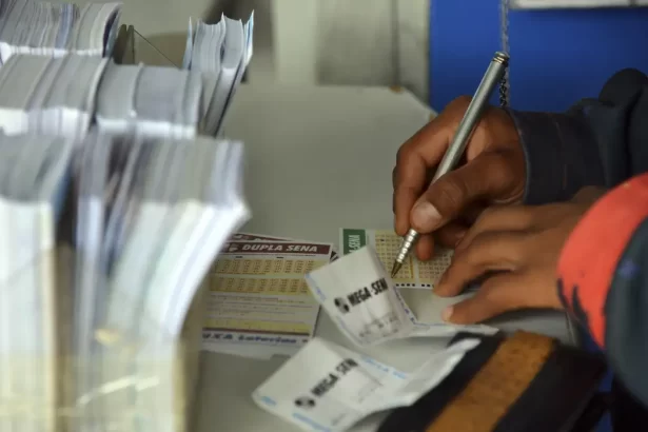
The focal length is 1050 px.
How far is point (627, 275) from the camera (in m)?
0.466
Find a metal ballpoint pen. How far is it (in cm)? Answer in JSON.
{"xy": [459, 140], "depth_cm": 64.8}
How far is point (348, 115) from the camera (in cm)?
80.6
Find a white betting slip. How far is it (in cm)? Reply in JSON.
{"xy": [375, 302], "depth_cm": 56.3}
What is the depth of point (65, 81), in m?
0.469
